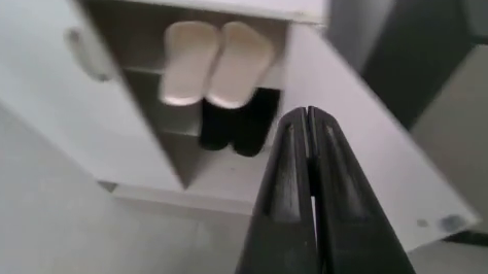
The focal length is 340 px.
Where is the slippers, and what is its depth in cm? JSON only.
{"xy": [236, 68], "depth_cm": 61.8}
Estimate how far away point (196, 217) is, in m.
1.131
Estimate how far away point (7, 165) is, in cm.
118.0
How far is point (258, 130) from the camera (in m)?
0.825
